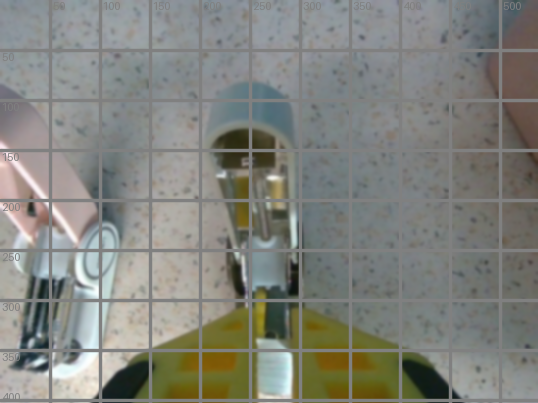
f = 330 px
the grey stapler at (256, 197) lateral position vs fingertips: 0.005 metres to the left
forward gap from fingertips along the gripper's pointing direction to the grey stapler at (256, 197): 0.016 metres
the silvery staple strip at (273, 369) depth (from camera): 0.109 metres
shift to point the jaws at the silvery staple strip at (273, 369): 0.000 metres to the left and 0.025 metres down
